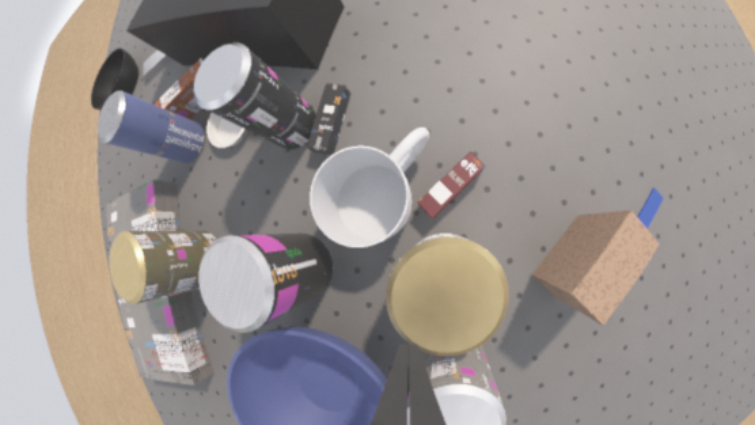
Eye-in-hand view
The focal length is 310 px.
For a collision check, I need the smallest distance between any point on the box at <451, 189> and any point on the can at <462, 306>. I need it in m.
0.014
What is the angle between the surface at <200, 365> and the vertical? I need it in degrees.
0
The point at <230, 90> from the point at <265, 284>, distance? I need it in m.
0.128
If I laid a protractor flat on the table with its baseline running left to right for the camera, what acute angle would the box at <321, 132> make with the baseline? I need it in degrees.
77
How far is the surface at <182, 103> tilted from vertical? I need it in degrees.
0
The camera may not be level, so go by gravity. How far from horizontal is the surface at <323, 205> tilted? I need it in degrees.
88
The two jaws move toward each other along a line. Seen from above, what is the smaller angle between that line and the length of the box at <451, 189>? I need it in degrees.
44
